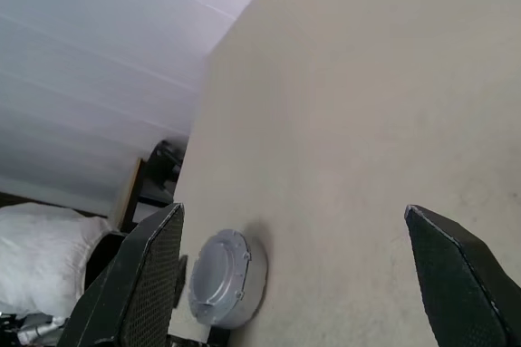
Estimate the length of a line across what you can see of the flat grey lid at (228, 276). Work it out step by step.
Real size ≈ 8.1 cm
Endpoints: (215, 326), (241, 233)
Size in the image = √((241 − 215)² + (326 − 233)²) = 97 px
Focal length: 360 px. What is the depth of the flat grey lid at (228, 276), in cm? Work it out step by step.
Distance from the camera = focal length × real size ÷ size in the image = 360 × 8.1 ÷ 97 = 30.1 cm
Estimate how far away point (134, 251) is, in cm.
7.7
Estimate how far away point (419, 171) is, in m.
0.200
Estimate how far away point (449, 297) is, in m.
0.080
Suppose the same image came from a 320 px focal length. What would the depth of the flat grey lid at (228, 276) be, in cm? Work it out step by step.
Distance from the camera = focal length × real size ÷ size in the image = 320 × 8.1 ÷ 97 = 26.7 cm
